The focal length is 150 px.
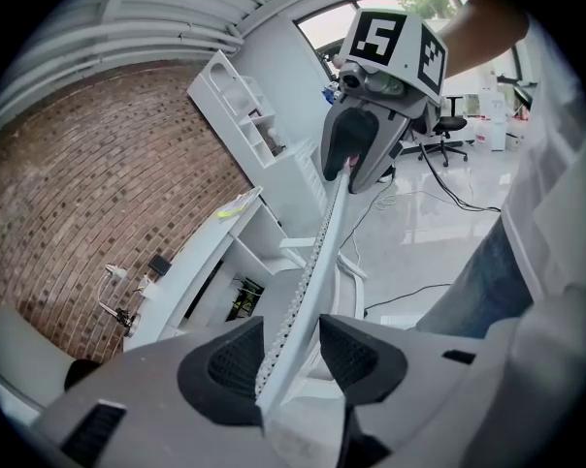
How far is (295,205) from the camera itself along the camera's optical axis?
1.648 m

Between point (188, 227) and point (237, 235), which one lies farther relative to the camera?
point (188, 227)

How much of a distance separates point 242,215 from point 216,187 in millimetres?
798

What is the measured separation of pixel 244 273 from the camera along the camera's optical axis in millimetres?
1159

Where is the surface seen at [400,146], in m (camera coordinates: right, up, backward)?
(0.115, 0.095, -0.126)

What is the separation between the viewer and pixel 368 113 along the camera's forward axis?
130 millimetres

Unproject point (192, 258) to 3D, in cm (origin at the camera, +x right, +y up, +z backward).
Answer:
(-51.7, -12.1, -66.0)

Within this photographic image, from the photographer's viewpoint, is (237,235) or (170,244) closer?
(237,235)

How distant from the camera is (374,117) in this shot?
12.1 centimetres

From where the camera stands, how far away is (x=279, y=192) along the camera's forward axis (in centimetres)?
158.3

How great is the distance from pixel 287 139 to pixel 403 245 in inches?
81.32

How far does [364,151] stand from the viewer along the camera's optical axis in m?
0.141

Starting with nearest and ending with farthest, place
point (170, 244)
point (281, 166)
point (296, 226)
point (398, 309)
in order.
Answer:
point (398, 309), point (170, 244), point (281, 166), point (296, 226)

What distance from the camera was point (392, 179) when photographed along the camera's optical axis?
1516 millimetres

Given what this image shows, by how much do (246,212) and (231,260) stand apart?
1.405 ft

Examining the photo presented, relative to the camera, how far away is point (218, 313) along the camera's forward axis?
1.039m

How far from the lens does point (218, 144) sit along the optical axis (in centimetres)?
132.2

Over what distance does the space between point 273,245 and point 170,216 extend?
86.0 centimetres

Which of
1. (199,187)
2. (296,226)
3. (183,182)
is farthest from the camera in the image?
(296,226)

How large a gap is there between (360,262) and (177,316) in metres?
1.127

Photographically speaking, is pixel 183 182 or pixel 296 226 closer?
pixel 183 182

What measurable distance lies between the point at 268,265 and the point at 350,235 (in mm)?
809

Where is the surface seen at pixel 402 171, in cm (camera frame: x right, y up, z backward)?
(137.9, 81.3, -154.7)
